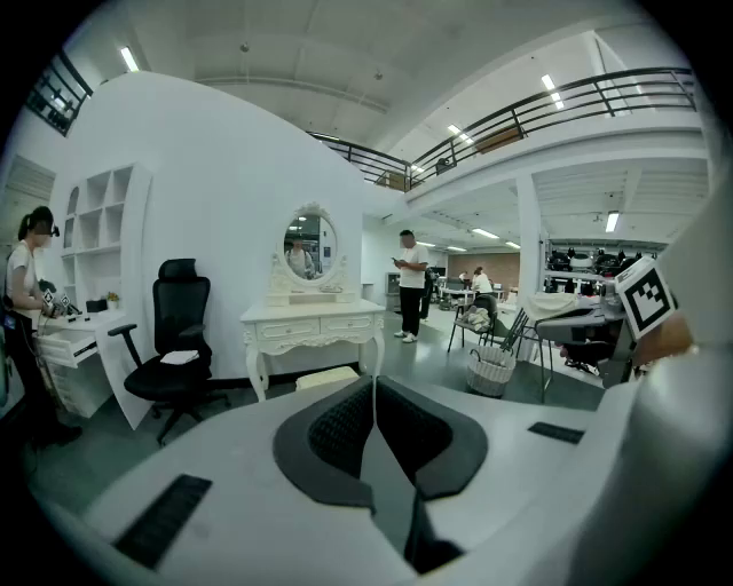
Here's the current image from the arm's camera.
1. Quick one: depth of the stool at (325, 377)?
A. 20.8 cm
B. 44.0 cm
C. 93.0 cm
C
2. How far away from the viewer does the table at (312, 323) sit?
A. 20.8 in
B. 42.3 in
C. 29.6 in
B
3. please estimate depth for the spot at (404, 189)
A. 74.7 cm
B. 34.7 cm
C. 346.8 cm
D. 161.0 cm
C
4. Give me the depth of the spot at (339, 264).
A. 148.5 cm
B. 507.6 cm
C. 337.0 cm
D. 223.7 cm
A
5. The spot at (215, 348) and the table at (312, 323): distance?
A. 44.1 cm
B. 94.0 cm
B
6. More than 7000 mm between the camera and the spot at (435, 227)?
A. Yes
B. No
B
